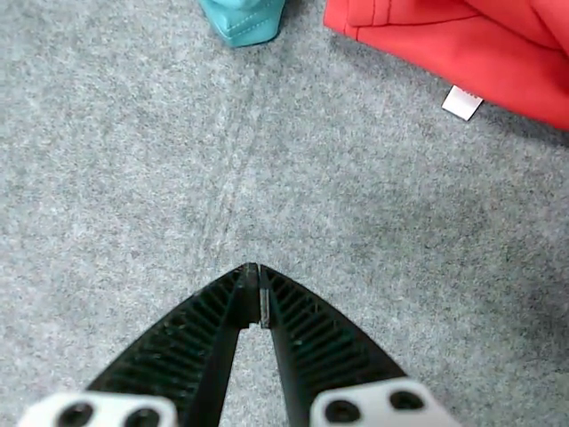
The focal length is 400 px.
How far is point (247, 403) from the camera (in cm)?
20.6
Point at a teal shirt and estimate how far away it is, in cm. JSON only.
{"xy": [243, 17], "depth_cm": 18.2}
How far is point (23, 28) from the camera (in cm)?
21.0
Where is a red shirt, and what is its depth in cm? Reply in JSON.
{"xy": [462, 44], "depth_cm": 17.8}
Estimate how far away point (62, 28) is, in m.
0.21
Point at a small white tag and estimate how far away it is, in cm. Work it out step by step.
Position in the image: (460, 102)
Opposite edges: (447, 96), (475, 110)
Size in pixels = sqrt((475 - 447)**2 + (110 - 96)**2) = 31 px
Actual size ~ 1.5 cm
Depth = focal length * actual size / size in pixels = 400 * 1.5 / 31 = 19.4 cm
